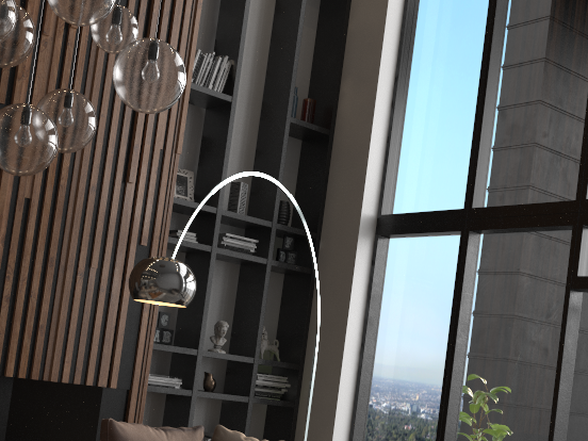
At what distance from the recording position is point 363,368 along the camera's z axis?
691 cm

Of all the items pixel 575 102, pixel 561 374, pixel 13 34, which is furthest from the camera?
pixel 575 102

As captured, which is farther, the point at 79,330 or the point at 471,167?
the point at 471,167

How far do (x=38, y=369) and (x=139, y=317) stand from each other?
79cm

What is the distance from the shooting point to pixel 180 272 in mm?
4235

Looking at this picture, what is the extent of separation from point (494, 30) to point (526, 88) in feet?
1.64

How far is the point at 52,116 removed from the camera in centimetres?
341

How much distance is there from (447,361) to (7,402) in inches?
116

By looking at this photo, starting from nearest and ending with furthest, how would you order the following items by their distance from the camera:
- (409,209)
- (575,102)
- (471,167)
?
(575,102), (471,167), (409,209)

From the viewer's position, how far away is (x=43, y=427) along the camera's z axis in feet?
19.3

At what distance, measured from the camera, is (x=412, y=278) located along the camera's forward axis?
22.4 feet

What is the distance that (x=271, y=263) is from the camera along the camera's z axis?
275 inches

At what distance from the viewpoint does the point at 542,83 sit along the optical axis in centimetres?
634

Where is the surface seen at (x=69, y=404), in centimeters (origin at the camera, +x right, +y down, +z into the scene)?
(-145, 119, 588)

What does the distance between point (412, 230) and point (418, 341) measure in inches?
31.3

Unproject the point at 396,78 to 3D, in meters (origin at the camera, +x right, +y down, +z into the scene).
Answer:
(0.77, -1.06, 7.26)

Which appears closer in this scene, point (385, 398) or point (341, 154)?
point (385, 398)

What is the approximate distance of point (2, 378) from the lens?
5.89 m

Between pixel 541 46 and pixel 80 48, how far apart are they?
3000 millimetres

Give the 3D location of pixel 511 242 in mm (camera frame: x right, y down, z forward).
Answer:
(1417, 152, 6241)

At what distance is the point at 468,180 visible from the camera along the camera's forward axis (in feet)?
21.3

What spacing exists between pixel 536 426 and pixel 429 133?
91.4 inches

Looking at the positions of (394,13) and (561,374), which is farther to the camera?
(394,13)
